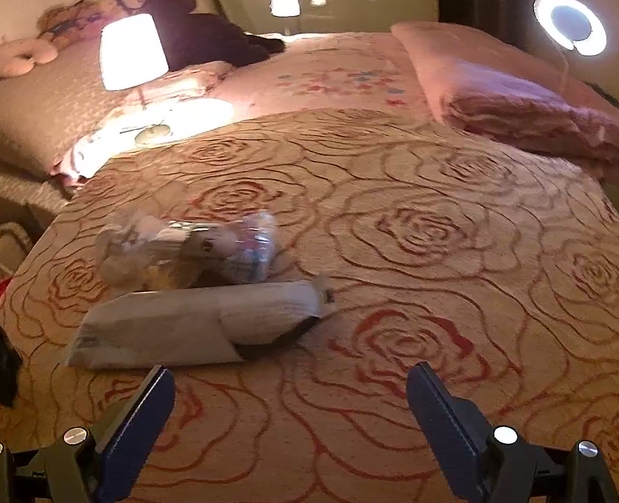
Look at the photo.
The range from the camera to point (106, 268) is 0.19 m.
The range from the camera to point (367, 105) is 0.77 m.
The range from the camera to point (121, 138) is 0.84 m.
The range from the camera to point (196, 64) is 1.24 m.
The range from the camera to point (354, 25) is 2.83 m.
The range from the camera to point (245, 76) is 1.15 m.
